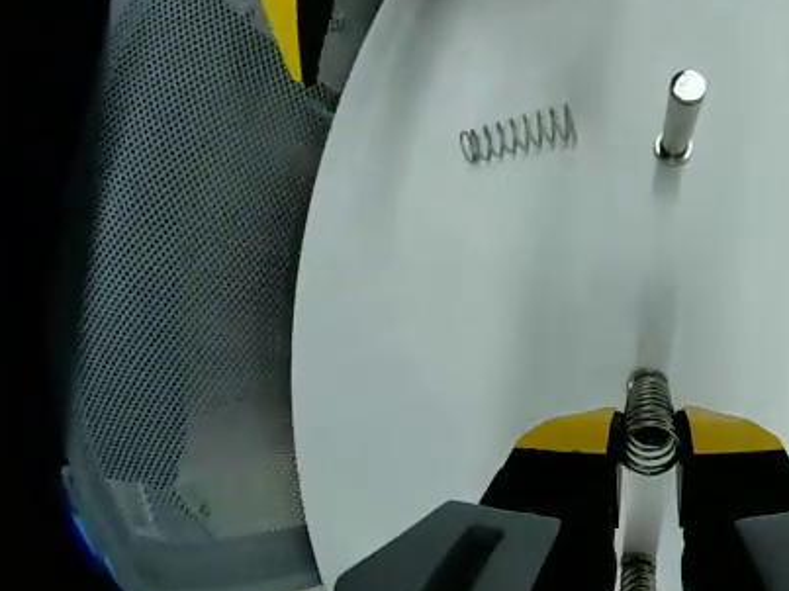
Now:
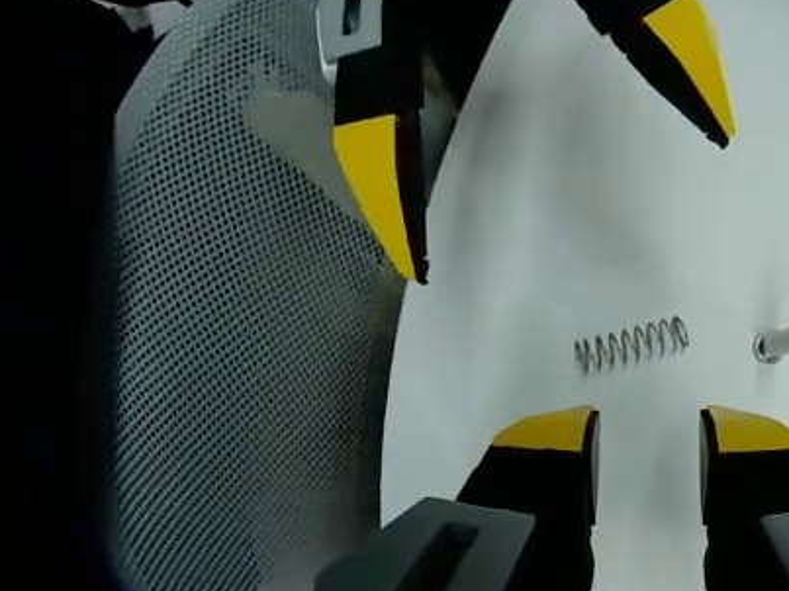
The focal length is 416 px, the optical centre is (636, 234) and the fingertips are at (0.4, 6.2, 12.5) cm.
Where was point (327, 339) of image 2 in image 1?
[265, 178]
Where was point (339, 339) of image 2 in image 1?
[275, 177]
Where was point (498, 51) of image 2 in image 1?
out of view
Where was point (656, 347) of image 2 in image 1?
[545, 137]
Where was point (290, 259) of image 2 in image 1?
[243, 108]
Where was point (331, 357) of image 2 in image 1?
[266, 193]
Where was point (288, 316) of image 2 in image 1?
[238, 159]
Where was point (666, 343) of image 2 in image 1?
[554, 134]
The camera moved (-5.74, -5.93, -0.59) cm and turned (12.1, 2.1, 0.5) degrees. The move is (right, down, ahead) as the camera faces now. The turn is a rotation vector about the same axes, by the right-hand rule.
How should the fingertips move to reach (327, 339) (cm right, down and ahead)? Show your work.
Same point in image 1: (265, 178)
Lens distortion: too large to triangulate
Estimated depth ≈ 16.9 cm
Right of the camera ≈ -16.2 cm
Down from the camera ≈ 5.6 cm
Offset = (right, down, depth) - fingertips = (-16.2, 5.6, 16.9) - (0.4, 6.2, 12.5) = (-16.6, -0.6, 4.4) cm
Between the fingers? no
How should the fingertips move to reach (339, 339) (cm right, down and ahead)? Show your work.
Same point in image 1: (275, 177)
Lens distortion: too large to triangulate
Estimated depth ≈ 17.6 cm
Right of the camera ≈ -15.9 cm
Down from the camera ≈ 5.7 cm
Offset = (right, down, depth) - fingertips = (-15.9, 5.7, 17.6) - (0.4, 6.2, 12.5) = (-16.3, -0.5, 5.1) cm
Between the fingers? no
